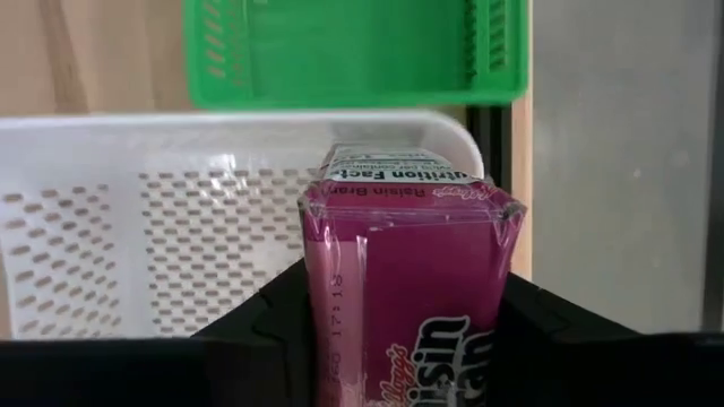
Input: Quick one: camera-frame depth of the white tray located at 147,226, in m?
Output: 0.219 m
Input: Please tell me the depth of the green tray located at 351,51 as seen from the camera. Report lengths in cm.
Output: 21.4 cm
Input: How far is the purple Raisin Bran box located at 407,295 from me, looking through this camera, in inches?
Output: 2.7 in
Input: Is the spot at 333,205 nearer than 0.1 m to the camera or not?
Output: yes
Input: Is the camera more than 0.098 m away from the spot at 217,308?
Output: yes
